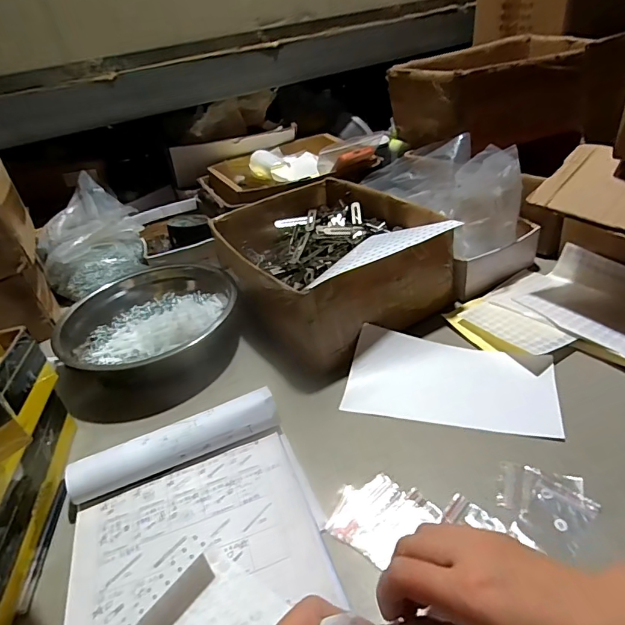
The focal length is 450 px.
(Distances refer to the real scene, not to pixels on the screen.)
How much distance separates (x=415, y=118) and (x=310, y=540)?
716mm

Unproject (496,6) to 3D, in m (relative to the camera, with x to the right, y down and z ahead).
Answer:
(0.382, -0.636, 0.934)

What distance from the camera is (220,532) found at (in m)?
0.404

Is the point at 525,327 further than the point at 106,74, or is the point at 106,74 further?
the point at 106,74

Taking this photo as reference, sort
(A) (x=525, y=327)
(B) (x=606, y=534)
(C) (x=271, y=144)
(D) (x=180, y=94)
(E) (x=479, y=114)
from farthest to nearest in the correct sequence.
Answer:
(C) (x=271, y=144) → (D) (x=180, y=94) → (E) (x=479, y=114) → (A) (x=525, y=327) → (B) (x=606, y=534)

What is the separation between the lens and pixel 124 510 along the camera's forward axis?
1.417 ft

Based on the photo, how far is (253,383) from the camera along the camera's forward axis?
1.893 ft

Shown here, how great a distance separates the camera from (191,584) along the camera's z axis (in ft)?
1.204

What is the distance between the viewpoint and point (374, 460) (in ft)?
1.478

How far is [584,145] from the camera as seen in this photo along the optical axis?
57.3 centimetres

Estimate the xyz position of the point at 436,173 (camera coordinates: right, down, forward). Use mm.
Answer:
(212, -239, 772)

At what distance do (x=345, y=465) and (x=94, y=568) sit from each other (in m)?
0.241

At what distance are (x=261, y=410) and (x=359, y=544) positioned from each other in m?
0.166

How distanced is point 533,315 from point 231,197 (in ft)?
1.750

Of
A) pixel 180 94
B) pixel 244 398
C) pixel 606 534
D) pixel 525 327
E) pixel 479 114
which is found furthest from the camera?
pixel 180 94

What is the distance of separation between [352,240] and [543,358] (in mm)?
311

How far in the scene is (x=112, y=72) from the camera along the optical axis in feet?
2.585

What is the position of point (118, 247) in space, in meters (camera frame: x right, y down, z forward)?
(-0.344, -0.115, 0.800)

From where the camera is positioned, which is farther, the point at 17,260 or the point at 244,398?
the point at 17,260

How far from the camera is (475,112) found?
71.6 centimetres

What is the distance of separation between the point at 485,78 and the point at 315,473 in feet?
2.078

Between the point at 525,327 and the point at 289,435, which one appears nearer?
the point at 289,435

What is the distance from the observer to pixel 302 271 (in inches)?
27.57
